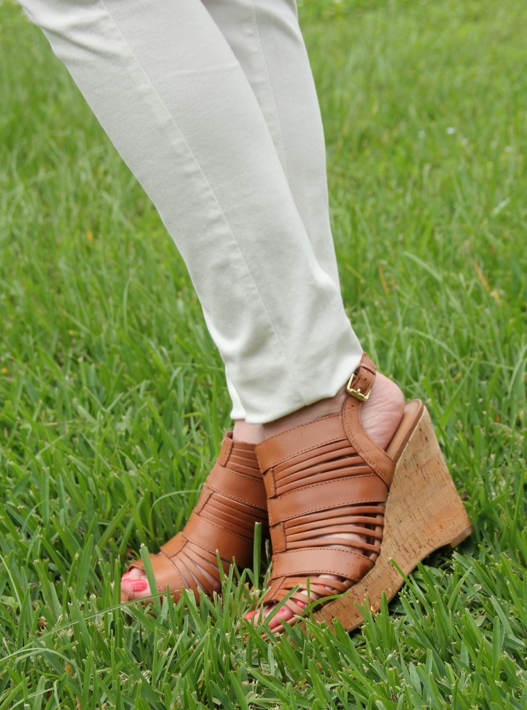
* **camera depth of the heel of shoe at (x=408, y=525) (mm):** 1022
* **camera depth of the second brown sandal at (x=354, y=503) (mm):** 999
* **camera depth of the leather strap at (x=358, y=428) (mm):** 1008
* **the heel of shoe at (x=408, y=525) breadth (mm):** 61
